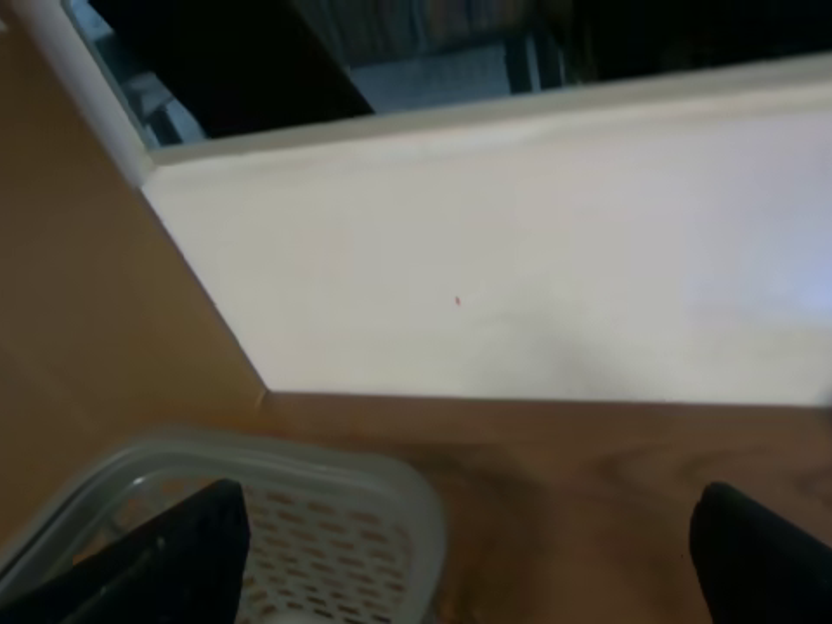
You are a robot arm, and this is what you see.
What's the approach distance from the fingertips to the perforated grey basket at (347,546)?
22.8cm

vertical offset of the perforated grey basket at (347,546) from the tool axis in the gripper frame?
26.9cm down

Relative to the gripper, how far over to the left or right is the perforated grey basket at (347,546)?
8.8cm left

